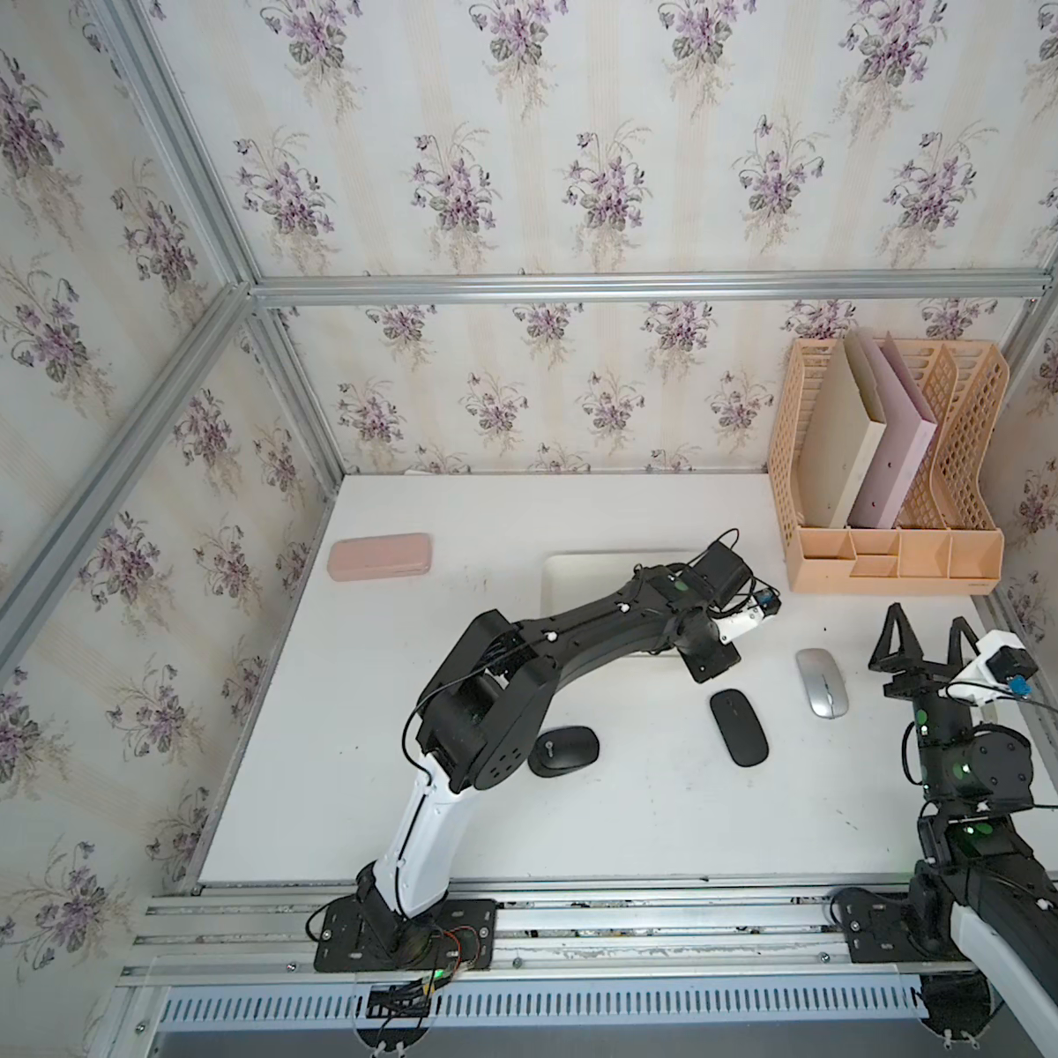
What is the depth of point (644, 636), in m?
0.64
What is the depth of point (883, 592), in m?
1.05
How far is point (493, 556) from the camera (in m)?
1.10
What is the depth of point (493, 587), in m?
1.07
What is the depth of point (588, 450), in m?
1.23
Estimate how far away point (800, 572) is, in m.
1.01
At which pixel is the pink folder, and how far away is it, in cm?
(910, 424), 89.6 cm
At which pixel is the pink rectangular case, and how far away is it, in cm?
(410, 555), 109.0 cm
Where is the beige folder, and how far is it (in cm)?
(842, 420), 102.5 cm
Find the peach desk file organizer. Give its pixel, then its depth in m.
(946, 538), 1.024 m
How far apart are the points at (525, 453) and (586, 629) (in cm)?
70.7
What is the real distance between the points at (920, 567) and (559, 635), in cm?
71.8
